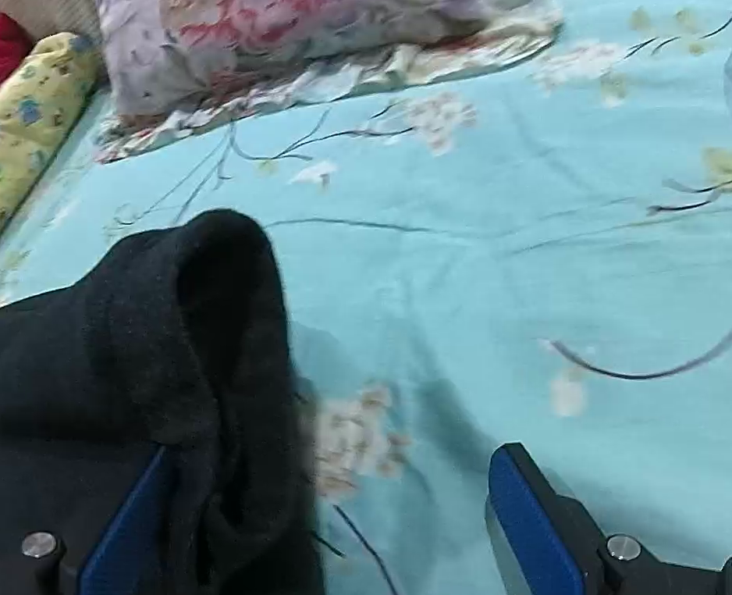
depth gap the surface at (497, 23) vs the surface at (541, 481) - 18.0 cm
depth gap the surface at (538, 13) vs the surface at (374, 223) - 4.5 cm
depth gap the surface at (52, 80) vs the surface at (428, 243) - 27.4 cm
sensor-to-surface at (335, 12) distance - 28.9 cm
